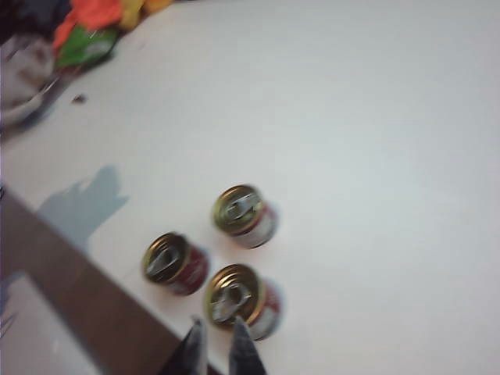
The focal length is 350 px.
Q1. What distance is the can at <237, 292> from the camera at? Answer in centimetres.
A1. 28.7

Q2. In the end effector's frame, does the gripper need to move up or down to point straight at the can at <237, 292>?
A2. down

